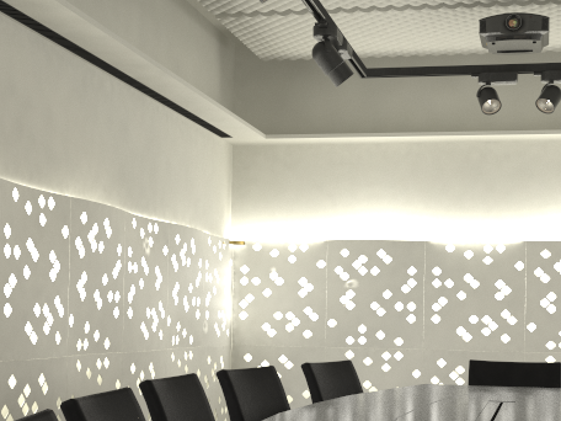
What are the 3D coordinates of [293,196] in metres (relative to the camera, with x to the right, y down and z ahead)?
(0.08, -0.09, 6.89)

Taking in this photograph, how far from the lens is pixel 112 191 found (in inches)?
200

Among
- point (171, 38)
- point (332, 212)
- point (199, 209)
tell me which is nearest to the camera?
point (171, 38)

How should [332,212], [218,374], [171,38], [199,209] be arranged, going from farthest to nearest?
[332,212] → [199,209] → [171,38] → [218,374]

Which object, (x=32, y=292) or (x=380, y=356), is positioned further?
(x=380, y=356)

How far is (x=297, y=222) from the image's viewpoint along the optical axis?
22.5 feet

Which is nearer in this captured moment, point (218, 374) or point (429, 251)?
point (218, 374)

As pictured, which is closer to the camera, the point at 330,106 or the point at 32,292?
the point at 32,292

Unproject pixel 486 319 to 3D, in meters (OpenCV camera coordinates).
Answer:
(1.24, 0.66, 6.53)

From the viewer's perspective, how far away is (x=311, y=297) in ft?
21.8

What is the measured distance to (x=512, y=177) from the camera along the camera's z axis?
6.57 metres

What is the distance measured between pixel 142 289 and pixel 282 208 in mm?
1813

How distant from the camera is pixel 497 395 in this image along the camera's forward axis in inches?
158

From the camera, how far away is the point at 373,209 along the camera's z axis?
6.76m

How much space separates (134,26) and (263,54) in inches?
53.1

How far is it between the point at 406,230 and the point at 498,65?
1866 millimetres

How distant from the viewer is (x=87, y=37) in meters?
4.39

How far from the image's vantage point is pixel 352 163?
22.4 ft

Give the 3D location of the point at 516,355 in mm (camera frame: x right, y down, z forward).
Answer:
(1382, 846, 6319)

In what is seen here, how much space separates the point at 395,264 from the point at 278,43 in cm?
146

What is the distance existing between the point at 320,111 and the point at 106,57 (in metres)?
2.40

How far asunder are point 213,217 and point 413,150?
1.30m

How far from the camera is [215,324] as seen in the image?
21.8 feet
